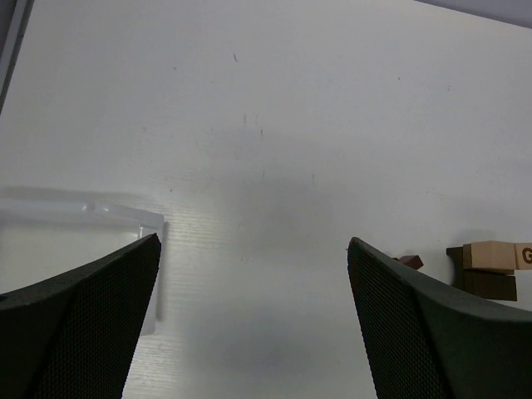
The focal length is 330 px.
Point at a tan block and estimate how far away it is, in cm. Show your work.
Location: (524, 249)
Opposite edges: (523, 243), (523, 268)
Apparent span = 268 - 243 = 25 px
True span ≈ 2.8 cm
Depth = focal length × true span / apparent span = 330 × 2.8 / 25 = 37.0 cm
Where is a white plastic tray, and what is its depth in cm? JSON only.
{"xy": [60, 236], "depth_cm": 35.0}
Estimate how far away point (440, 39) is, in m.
0.500
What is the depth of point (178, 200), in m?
0.381
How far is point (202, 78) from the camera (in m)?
0.418
